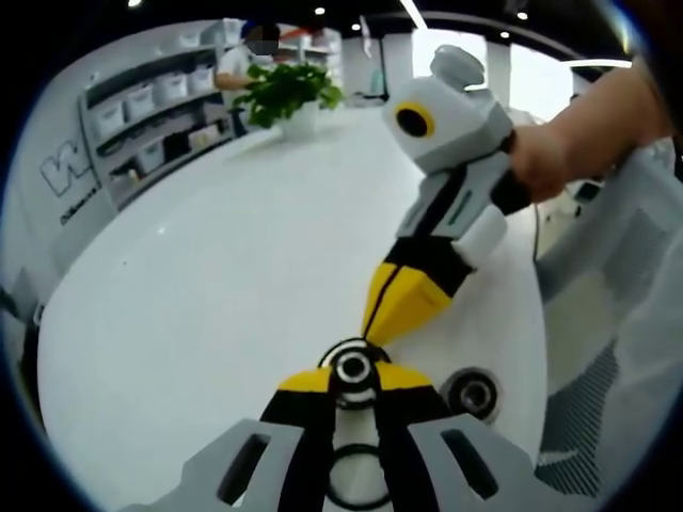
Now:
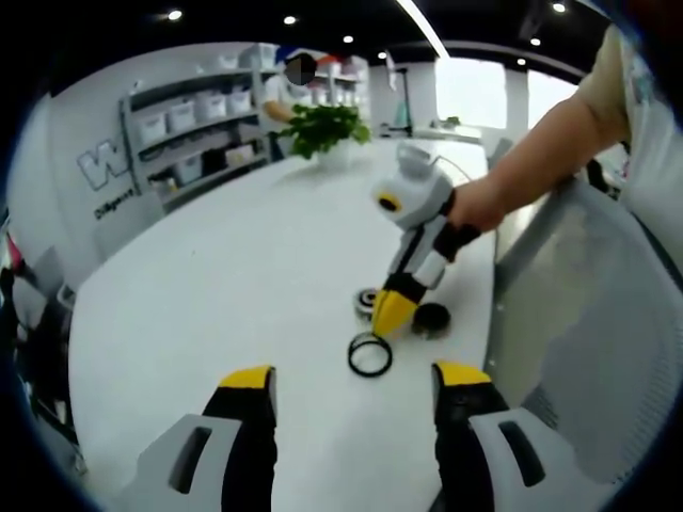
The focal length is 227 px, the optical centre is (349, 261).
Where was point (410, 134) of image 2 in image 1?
[386, 103]
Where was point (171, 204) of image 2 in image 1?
[134, 194]
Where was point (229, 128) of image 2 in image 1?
[194, 110]
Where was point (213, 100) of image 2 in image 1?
[173, 81]
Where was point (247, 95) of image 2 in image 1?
[209, 72]
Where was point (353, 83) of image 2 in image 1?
[325, 55]
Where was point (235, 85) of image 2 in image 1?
[198, 65]
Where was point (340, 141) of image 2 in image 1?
[306, 104]
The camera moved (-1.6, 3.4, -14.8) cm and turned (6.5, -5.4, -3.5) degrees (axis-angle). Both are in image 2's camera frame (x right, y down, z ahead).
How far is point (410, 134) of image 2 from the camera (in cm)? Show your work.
Same point in image 1: (386, 103)
Lens distortion: too large to triangulate
Estimated depth ~ 183.7 cm
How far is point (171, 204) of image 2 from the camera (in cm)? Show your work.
Same point in image 1: (134, 194)
Lens distortion: too large to triangulate
Estimated depth ~ 183.7 cm
